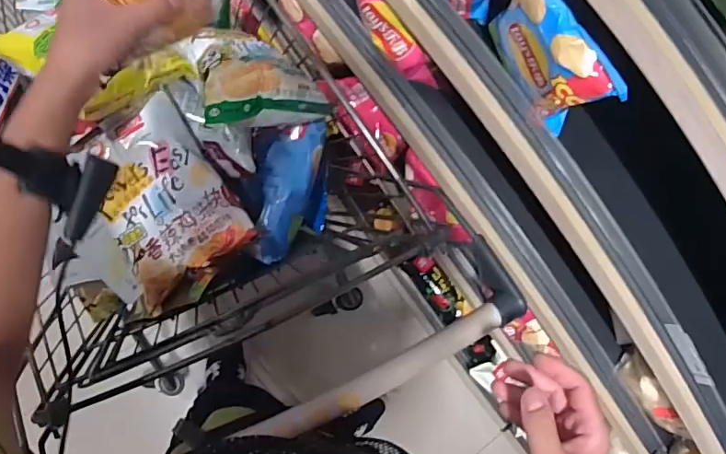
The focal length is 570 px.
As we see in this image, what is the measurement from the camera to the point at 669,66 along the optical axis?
39.1 centimetres

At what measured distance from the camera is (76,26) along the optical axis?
1.218ft

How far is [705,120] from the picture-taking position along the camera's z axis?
392 mm

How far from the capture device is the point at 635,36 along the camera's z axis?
0.399 m

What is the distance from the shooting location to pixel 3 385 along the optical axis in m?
0.311

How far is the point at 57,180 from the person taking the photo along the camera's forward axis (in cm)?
39.2

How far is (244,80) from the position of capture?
62.4 cm

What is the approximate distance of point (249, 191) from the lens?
71.4cm
